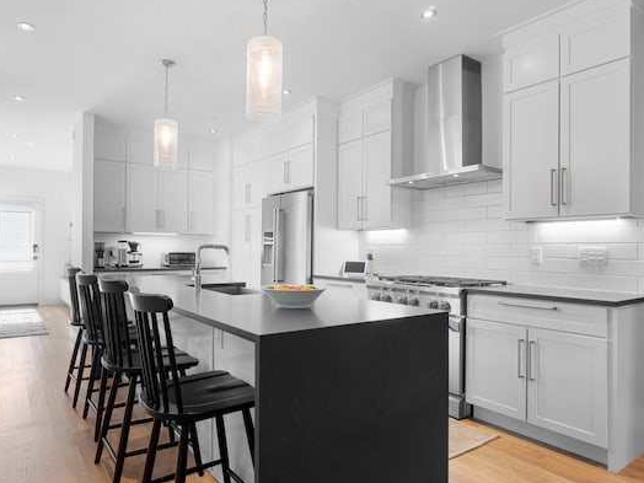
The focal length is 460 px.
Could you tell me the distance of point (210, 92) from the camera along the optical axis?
4.77 m

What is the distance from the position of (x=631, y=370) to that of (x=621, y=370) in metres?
0.14

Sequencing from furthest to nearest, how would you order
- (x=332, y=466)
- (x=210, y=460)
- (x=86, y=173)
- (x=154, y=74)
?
(x=86, y=173) → (x=154, y=74) → (x=210, y=460) → (x=332, y=466)

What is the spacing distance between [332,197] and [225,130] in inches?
86.9

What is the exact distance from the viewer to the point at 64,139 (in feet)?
22.1

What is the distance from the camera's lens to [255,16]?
3236 mm

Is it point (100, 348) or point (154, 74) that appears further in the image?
point (154, 74)

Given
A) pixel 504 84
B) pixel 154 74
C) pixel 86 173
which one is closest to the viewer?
pixel 504 84

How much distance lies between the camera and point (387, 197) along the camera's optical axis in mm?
4446

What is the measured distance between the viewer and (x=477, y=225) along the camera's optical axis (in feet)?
13.3

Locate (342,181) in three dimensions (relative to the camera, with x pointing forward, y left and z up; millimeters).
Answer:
(4954, -210, 640)

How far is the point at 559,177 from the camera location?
3152mm

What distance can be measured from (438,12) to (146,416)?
3.39m

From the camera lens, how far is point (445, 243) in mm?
4322

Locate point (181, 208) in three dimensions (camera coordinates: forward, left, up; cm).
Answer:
(658, 203, 48)

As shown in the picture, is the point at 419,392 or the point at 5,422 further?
the point at 5,422

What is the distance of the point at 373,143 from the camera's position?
463 centimetres

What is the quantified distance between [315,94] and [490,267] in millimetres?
2453

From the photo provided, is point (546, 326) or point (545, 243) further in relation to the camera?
point (545, 243)

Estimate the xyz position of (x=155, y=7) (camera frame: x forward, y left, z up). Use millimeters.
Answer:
(3102, 1127, 1576)

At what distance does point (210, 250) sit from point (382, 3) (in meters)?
4.61

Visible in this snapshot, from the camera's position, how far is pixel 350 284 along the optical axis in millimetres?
4269

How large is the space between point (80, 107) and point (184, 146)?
1646mm
